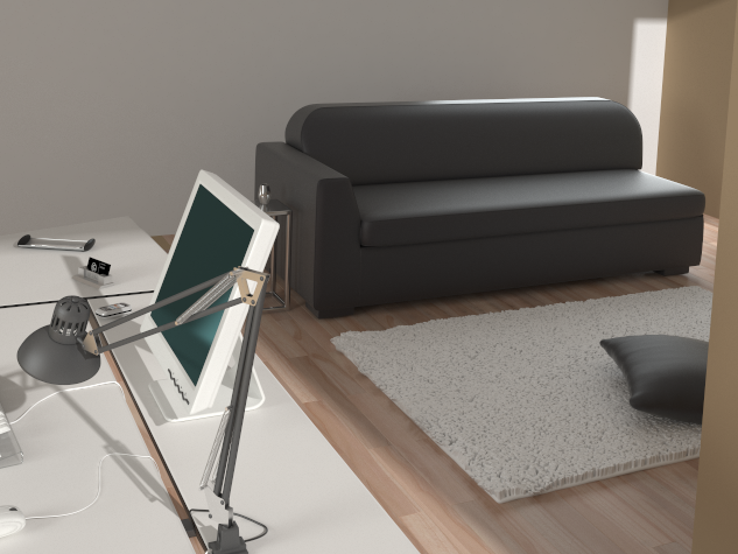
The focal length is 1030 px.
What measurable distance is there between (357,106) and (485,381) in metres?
1.85

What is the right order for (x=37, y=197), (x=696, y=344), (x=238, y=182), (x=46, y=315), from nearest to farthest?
(x=46, y=315)
(x=696, y=344)
(x=37, y=197)
(x=238, y=182)

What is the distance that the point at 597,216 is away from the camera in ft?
16.7

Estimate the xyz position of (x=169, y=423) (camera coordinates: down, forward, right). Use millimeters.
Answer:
(279, 2113, -386)

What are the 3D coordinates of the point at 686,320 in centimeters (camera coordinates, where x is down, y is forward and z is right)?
(20, 472, 145)

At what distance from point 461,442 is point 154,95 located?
303 cm

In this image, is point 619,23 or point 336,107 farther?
point 619,23

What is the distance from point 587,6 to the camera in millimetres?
6614

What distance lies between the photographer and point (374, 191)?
5.03m

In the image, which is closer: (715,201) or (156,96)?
(156,96)

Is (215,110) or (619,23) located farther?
(619,23)

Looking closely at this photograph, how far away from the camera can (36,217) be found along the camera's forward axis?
564cm

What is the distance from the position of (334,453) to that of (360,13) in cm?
442

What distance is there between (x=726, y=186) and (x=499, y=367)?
1.72m

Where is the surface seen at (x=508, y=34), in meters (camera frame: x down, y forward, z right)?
(-1.55, 6.44, 0.90)

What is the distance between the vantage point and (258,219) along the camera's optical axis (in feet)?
6.36

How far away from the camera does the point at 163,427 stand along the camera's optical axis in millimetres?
2099

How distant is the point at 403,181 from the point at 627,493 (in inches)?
91.6

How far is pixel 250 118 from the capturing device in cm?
594

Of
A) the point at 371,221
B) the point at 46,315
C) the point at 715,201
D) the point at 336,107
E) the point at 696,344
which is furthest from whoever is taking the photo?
the point at 715,201

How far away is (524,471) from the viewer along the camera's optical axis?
3366 mm

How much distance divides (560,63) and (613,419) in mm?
3518

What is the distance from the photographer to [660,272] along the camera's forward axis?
545 centimetres
